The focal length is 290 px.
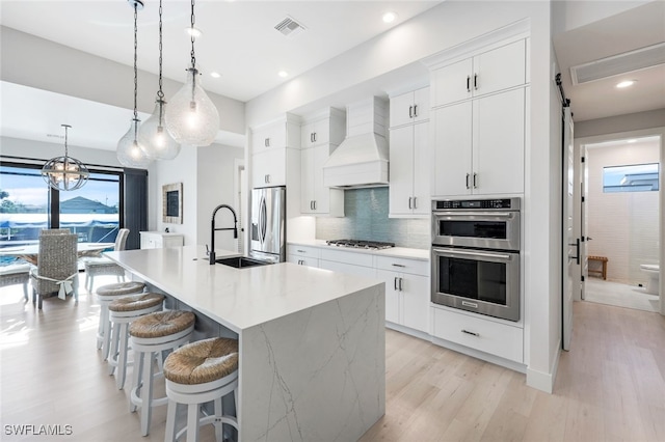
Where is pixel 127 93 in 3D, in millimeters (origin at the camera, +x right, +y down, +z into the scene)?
(-2703, -1677, 3850)

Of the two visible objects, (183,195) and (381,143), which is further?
(183,195)

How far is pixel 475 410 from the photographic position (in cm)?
198

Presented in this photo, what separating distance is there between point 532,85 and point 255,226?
3.90 m

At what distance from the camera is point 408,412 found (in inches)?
77.1

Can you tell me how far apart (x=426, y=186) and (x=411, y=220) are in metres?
0.61

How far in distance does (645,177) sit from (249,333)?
25.0 feet

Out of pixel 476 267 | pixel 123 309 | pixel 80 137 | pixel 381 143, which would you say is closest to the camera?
pixel 123 309

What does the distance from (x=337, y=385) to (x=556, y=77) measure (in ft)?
9.74

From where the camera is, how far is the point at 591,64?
2711 millimetres

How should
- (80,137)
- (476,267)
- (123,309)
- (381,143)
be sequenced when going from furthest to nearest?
(80,137) → (381,143) → (476,267) → (123,309)

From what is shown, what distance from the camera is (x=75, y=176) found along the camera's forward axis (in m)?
5.01

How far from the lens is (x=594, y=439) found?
1.73 metres

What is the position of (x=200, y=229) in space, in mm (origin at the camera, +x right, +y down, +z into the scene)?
(-2541, 169, 5605)

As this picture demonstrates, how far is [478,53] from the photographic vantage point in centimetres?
253

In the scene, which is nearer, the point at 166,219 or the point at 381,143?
the point at 381,143

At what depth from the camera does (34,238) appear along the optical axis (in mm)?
6047

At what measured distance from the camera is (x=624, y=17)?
6.81 feet

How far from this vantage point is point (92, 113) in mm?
4133

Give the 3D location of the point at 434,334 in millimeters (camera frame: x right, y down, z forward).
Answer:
(997, 1108, 2846)

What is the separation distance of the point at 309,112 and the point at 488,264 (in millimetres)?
3140

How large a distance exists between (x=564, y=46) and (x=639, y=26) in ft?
1.44

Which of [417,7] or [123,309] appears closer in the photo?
[123,309]
